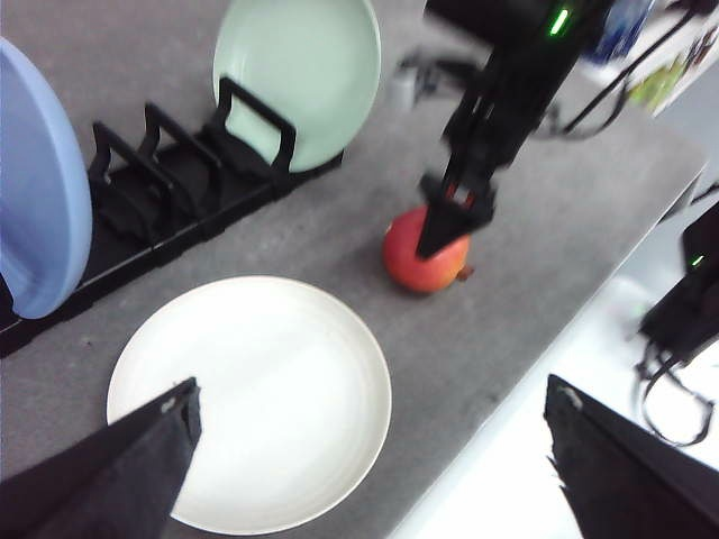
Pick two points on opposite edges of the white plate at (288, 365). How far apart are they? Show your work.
Actual span ≈ 20.3 cm
Edge pixels: (183, 296), (330, 508)
Apparent span = √((330 − 183)² + (508 − 296)²) = 258 px
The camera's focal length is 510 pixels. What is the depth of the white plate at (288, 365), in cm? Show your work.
Depth = focal length × actual span / apparent span = 510 × 20.3 / 258 = 40.1 cm
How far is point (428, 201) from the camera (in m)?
0.407
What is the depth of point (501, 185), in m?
0.640
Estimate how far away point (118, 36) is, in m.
0.668
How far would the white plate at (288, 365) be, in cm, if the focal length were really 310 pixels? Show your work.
Depth = focal length × actual span / apparent span = 310 × 20.3 / 258 = 24.4 cm
